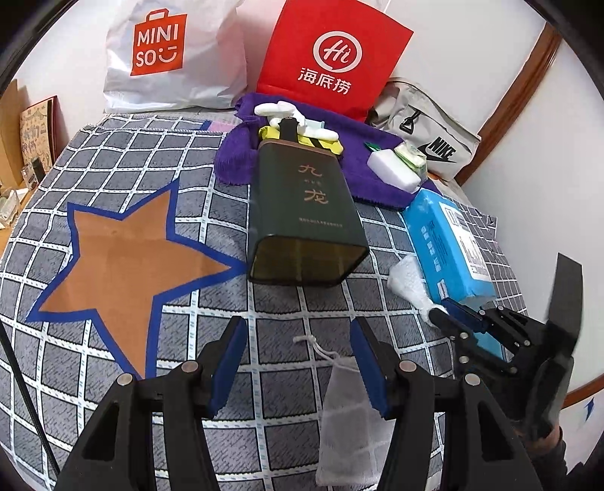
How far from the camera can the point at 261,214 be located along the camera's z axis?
0.144m

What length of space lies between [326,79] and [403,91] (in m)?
0.174

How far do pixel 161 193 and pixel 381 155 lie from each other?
0.319 metres

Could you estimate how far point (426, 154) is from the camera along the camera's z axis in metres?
0.437

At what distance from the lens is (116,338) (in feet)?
0.385

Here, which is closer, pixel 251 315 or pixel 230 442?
pixel 230 442

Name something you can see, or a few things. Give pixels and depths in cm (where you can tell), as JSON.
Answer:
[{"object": "white mesh drawstring bag", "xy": [351, 416]}, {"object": "grey Nike bag", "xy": [430, 140], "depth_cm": 40.9}, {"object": "purple towel", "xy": [366, 181], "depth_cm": 25.7}, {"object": "pack", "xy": [446, 242], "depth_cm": 22.7}, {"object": "tissue", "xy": [406, 278], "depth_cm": 22.2}, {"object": "red paper bag", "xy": [332, 57]}]

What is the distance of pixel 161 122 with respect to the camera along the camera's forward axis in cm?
24.5

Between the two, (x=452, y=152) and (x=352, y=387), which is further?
(x=452, y=152)

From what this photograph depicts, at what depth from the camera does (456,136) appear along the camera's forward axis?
1.357ft

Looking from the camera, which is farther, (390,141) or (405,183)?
(390,141)

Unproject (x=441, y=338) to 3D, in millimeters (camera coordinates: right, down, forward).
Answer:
(161, 85, 214)

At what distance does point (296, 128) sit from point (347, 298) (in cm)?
21.0

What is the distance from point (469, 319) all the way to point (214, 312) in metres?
0.234

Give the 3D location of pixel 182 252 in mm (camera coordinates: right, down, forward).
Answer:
(-92, -8, 168)

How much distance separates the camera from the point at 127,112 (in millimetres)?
235

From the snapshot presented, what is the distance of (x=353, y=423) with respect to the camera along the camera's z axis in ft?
0.466

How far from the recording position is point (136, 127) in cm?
22.4
